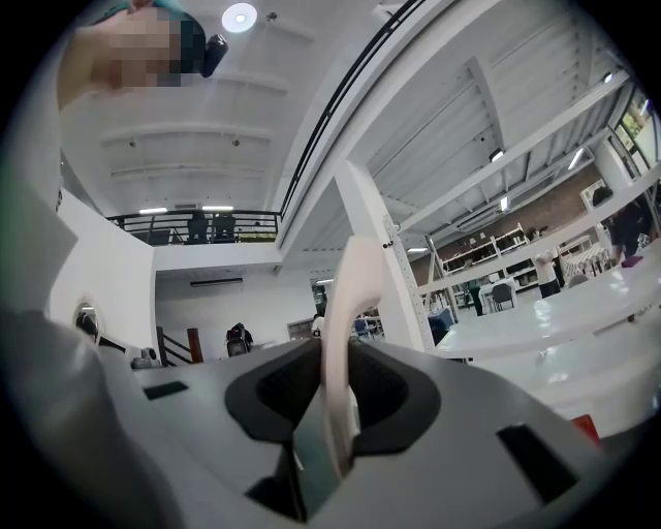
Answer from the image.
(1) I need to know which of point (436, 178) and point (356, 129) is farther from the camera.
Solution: Point (436, 178)
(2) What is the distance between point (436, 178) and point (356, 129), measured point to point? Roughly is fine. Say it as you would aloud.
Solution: One hundred seventy-five centimetres
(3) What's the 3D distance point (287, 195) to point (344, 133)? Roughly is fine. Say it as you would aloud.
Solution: Two hundred thirty-one centimetres
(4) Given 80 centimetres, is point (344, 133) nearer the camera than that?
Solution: Nope
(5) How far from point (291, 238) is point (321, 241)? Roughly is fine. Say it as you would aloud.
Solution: Ninety-four centimetres
